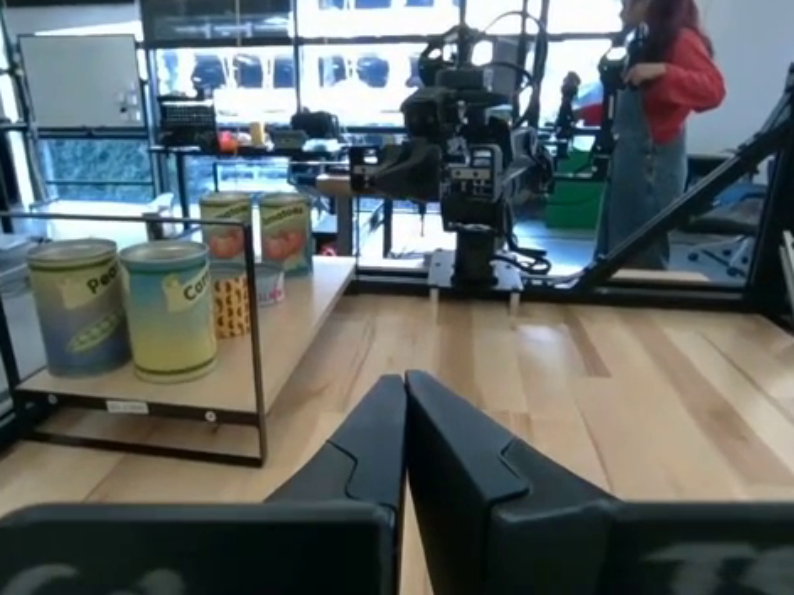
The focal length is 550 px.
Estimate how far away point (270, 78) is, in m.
3.918
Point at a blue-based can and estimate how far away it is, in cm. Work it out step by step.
Pixel: (167, 263)
Edge pixels: (163, 242), (179, 381)
Size in the image = √((179 - 163)² + (381 - 242)²) = 140 px
Physical size ≈ 10.9 cm
Depth = focal length × physical size / size in the image = 550 × 10.9 / 140 = 42.8 cm
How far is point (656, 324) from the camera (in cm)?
67.0
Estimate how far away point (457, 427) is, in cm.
8.0
